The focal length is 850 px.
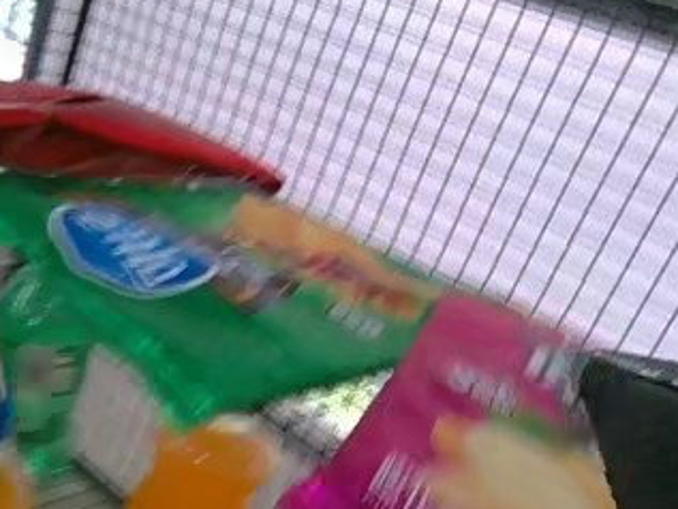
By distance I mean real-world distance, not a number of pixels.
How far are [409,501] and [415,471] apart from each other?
0.011 metres

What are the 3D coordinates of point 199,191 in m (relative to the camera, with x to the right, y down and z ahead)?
(-0.055, -0.025, 0.335)

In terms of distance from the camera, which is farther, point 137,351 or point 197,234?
point 197,234

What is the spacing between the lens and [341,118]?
674mm

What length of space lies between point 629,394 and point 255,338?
0.133 m

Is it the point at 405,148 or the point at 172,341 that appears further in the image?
the point at 405,148

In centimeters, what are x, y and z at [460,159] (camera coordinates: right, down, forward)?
(8.4, -6.6, 62.8)

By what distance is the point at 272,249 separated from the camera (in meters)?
0.302

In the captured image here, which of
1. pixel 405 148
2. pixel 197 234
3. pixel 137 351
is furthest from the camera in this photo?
pixel 405 148

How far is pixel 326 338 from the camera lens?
24.0 centimetres

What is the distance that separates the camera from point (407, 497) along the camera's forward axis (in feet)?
0.579

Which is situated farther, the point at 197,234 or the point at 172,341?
the point at 197,234

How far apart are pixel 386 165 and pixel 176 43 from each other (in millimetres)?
232

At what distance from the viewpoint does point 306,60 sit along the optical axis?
689 millimetres

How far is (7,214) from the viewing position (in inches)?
8.97

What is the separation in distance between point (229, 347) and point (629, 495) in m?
0.125

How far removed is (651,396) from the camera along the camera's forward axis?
9.2 cm

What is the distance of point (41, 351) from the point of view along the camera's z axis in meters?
0.424

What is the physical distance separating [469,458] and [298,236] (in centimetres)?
15.6

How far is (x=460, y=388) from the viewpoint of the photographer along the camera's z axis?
23.0 cm

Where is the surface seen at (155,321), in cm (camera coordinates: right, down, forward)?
(-4.5, 1.6, 20.1)

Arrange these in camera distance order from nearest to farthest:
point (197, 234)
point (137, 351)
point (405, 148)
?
point (137, 351) → point (197, 234) → point (405, 148)

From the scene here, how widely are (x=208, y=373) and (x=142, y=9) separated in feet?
2.099
